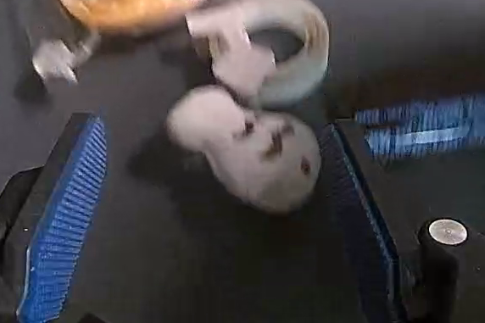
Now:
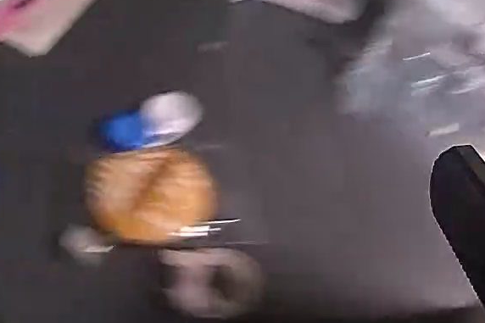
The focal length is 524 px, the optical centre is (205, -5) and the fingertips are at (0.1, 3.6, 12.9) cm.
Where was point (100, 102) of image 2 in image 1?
out of view
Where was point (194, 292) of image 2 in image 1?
[248, 64]
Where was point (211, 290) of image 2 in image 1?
[270, 55]
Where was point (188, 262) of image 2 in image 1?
[224, 27]
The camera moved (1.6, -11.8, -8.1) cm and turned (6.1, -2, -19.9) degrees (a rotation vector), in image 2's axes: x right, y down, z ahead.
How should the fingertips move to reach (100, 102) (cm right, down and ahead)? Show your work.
Match in image 1: out of view, so can't triangulate
Depth: about 37.5 cm
Right of the camera: about -7.7 cm
Down from the camera: about 7.9 cm
From the fingertips = (right, down, depth) - fingertips = (-7.7, 7.9, 37.5) - (0.1, 3.6, 12.9) = (-7.8, 4.3, 24.6) cm
Between the fingers? no
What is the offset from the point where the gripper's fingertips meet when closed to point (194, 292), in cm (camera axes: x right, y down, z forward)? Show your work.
Match in image 1: (248, 64)
Lens distortion: too large to triangulate
Depth: about 25.2 cm
Right of the camera: about -0.6 cm
Down from the camera: about 16.1 cm
From the fingertips = (right, down, depth) - fingertips = (-0.6, 16.1, 25.2) - (0.1, 3.6, 12.9) = (-0.7, 12.5, 12.3) cm
Between the fingers? no
